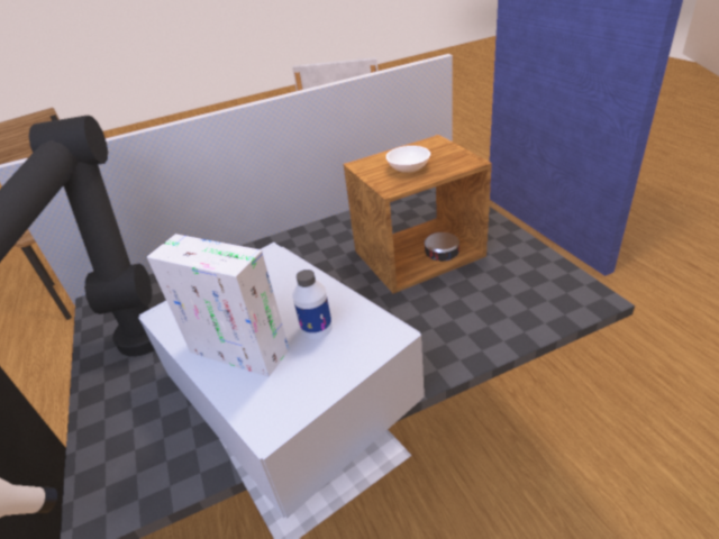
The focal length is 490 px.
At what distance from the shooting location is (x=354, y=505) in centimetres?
149.5

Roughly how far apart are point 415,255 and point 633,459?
3.208ft

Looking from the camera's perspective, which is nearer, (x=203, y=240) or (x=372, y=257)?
(x=203, y=240)

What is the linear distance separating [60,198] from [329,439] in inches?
34.05

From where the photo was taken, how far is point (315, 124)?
1.288 metres

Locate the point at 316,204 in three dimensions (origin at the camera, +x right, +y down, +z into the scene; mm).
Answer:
(-125, -187, 1417)

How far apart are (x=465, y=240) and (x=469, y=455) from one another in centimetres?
75.3

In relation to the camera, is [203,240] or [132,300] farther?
[132,300]

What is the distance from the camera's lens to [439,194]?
1301 millimetres

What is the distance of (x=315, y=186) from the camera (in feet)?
4.543

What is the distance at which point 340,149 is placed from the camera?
135.8 cm

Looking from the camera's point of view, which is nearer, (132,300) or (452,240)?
(132,300)

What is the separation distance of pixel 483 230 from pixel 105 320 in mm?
935

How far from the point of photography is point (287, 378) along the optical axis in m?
0.759

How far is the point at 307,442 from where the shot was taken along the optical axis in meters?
0.704

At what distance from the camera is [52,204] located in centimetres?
112.7

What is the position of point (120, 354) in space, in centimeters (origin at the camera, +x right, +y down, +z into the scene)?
(-52.8, 18.7, 107.8)
